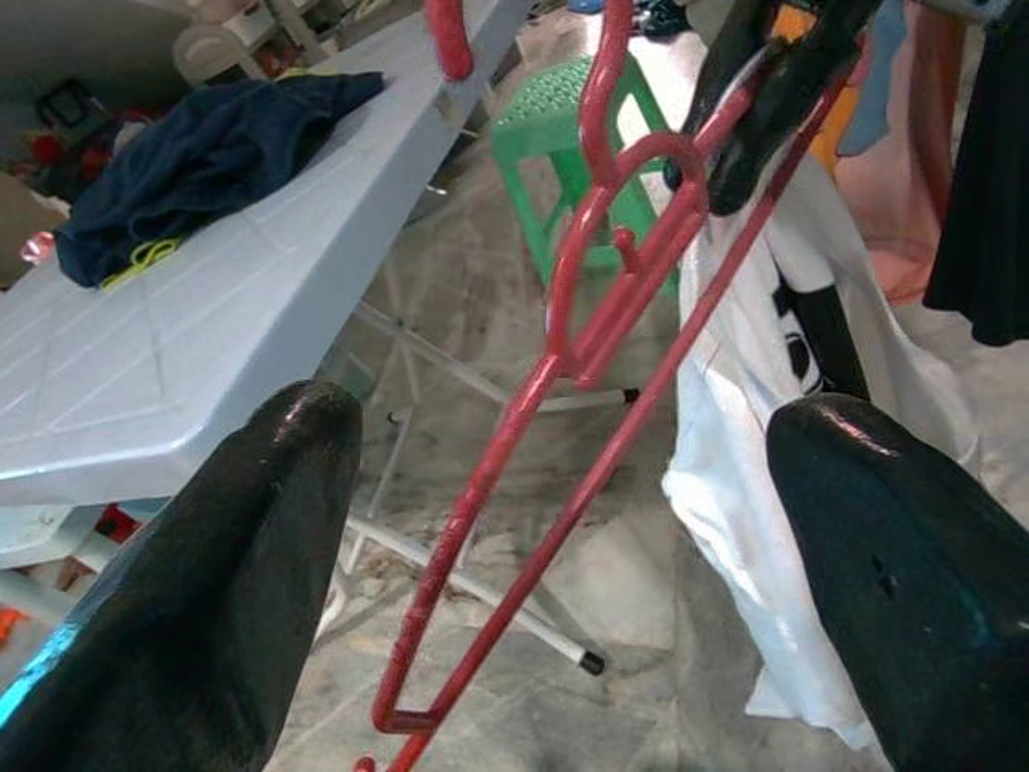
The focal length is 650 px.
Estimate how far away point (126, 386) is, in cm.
44.8
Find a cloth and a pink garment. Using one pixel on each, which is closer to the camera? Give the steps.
Cloth: at (237, 140), depth ≈ 61.6 cm
Pink garment: at (897, 232), depth ≈ 80.8 cm
Depths: 61.6 < 80.8
Closer: cloth
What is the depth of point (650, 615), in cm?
94.9
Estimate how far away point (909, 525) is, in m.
0.067
